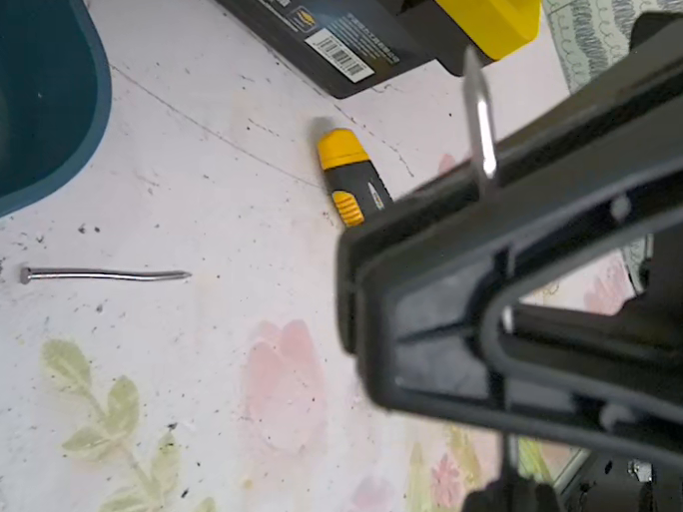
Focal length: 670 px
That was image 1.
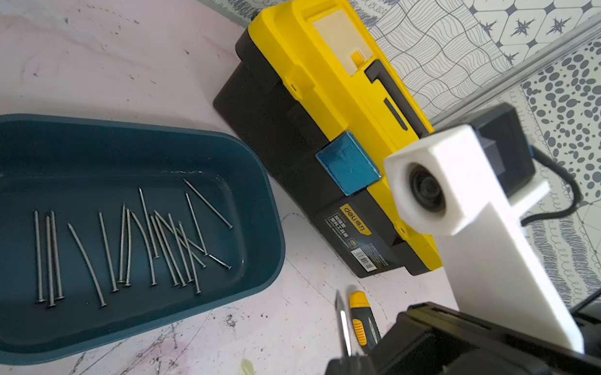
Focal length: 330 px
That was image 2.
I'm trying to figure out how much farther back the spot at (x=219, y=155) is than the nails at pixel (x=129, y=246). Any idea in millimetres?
~53 millimeters
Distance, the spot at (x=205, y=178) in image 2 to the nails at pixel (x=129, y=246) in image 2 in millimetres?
~108 millimeters
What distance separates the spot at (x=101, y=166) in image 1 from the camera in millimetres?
~356 millimeters
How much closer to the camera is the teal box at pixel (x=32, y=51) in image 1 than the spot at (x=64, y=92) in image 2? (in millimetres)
53 millimeters
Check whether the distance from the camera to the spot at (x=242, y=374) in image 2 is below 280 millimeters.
nope
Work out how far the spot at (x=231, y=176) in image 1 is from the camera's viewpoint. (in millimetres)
~402 millimeters
